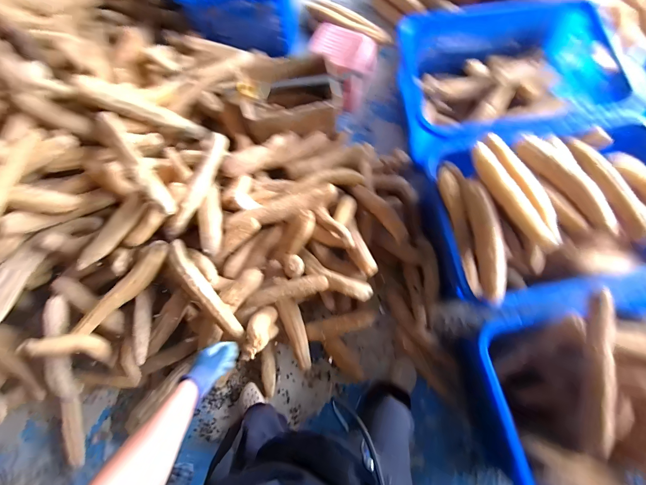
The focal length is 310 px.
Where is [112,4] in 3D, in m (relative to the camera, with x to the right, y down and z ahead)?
(-1.323, -1.487, 1.911)

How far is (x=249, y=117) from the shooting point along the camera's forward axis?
1.351m

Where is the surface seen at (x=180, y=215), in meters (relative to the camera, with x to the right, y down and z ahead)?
(-0.527, -0.098, 1.130)

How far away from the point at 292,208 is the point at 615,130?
1283mm

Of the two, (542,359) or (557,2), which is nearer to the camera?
(542,359)

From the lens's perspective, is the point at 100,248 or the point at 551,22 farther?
the point at 551,22

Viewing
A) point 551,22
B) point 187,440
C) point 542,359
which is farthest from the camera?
point 551,22

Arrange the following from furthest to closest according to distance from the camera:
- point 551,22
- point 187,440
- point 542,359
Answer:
point 551,22 → point 187,440 → point 542,359

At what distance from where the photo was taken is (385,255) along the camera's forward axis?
1.329 metres

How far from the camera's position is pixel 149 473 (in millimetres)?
393

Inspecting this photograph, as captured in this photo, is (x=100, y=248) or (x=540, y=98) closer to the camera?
(x=100, y=248)

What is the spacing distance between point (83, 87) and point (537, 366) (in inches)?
76.47

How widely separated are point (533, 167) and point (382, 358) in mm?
939

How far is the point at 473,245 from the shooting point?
1.007 metres

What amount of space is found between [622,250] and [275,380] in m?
1.361

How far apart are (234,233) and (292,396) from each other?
0.715 meters

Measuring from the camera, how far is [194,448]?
1.227 m

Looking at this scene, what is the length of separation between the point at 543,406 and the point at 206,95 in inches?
75.65

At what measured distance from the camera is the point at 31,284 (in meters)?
1.161

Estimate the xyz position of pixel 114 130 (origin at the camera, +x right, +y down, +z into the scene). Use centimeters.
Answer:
(-78.4, -41.9, 114.5)

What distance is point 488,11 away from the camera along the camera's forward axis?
1.383 metres

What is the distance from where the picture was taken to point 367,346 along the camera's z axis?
1.338m

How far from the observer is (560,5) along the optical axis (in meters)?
1.295
